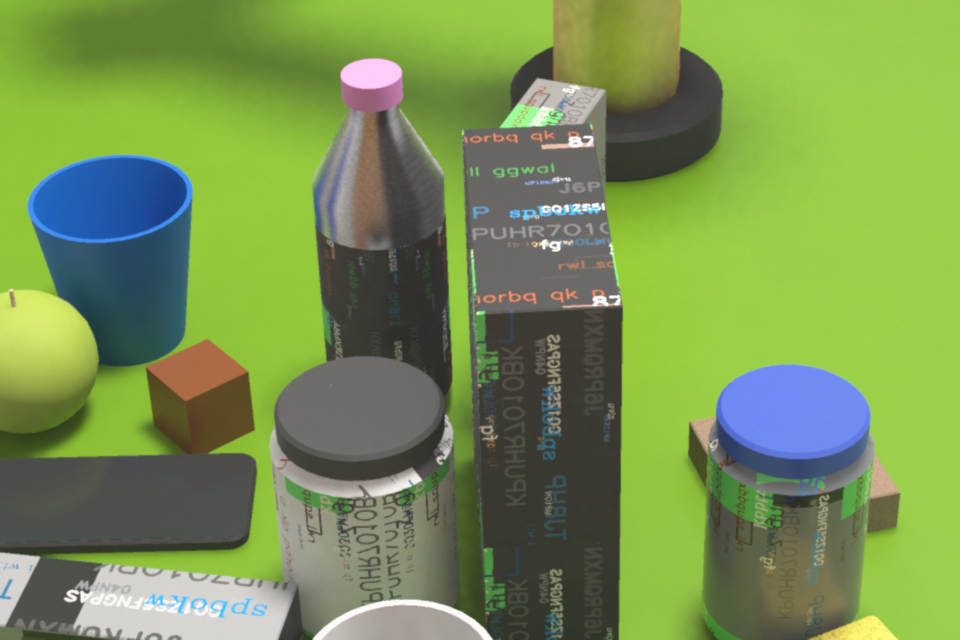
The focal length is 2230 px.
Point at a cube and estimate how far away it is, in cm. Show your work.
Pixel: (200, 398)
Edge pixels: (180, 352), (223, 445)
Size in the image = √((223 - 180)² + (445 - 352)²) = 102 px
Actual size ≈ 5.5 cm
Depth = focal length · actual size / size in the image = 2230 · 5.5 / 102 = 120.2 cm
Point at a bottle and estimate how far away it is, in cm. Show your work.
Pixel: (383, 233)
Edge pixels: (316, 242), (446, 235)
Size in the image = √((446 - 316)² + (242 - 235)²) = 130 px
Actual size ≈ 6.7 cm
Depth = focal length · actual size / size in the image = 2230 · 6.7 / 130 = 114.9 cm
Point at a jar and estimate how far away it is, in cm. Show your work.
Pixel: (364, 488)
Edge pixels: (276, 503), (454, 484)
Size in the image = √((454 - 276)² + (503 - 484)²) = 179 px
Actual size ≈ 8.2 cm
Depth = focal length · actual size / size in the image = 2230 · 8.2 / 179 = 102.2 cm
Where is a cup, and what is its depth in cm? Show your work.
Pixel: (123, 271)
Edge pixels: (54, 283), (190, 234)
Size in the image = √((190 - 54)² + (283 - 234)²) = 145 px
Actual size ≈ 7.9 cm
Depth = focal length · actual size / size in the image = 2230 · 7.9 / 145 = 121.5 cm
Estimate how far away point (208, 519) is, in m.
1.124
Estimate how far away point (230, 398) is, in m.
1.173
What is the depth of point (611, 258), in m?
0.962
